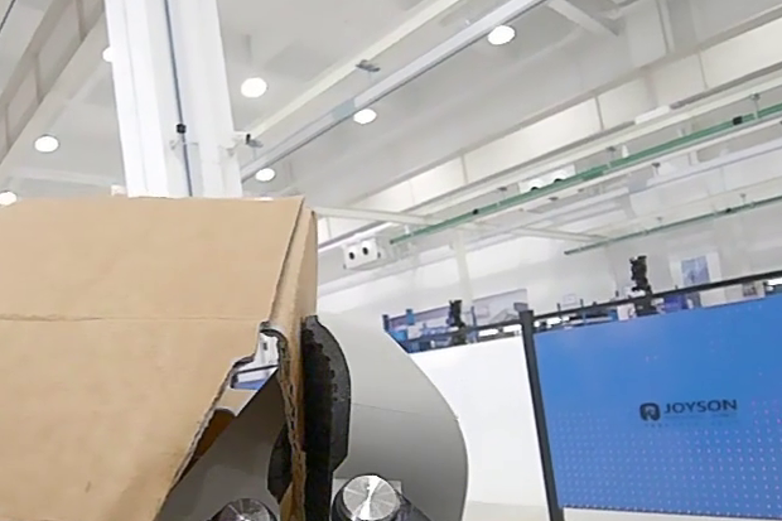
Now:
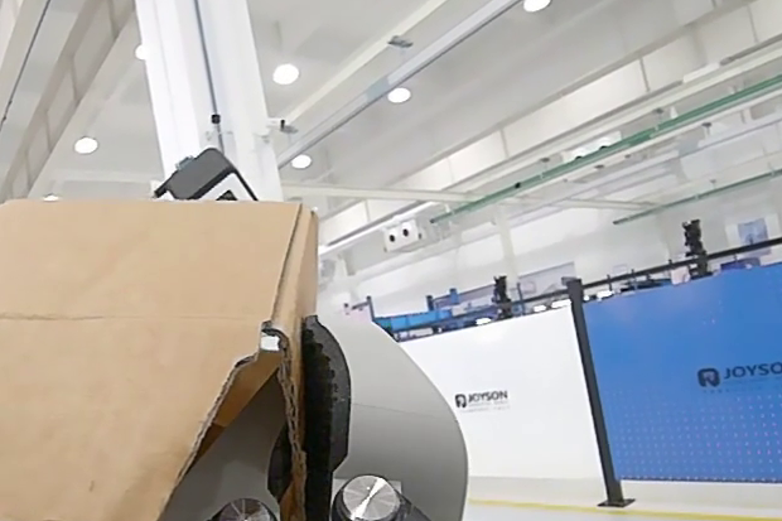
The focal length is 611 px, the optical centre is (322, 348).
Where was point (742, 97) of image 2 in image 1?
[690, 140]
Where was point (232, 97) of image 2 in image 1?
[199, 108]
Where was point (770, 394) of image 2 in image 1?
[707, 428]
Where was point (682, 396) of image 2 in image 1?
[625, 428]
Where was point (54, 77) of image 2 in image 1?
[16, 73]
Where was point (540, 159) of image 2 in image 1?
[498, 188]
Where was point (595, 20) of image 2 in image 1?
[559, 58]
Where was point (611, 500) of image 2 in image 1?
out of view
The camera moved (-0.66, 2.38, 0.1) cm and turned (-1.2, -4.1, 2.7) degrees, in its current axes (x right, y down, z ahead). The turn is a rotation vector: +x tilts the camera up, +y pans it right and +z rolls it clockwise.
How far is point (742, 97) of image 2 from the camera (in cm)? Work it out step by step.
Same point in image 1: (690, 140)
Lens distortion: too large to triangulate
Depth by eye: about 439.2 cm
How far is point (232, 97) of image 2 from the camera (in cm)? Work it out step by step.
Same point in image 1: (199, 108)
Lens distortion: small
Without the rotation = (199, 108) rotated by (1.2, 4.1, -2.7) degrees = (232, 101)
Parallax in y = 101 - 97 = 4 px, too small to triangulate
Depth by eye: about 248.4 cm
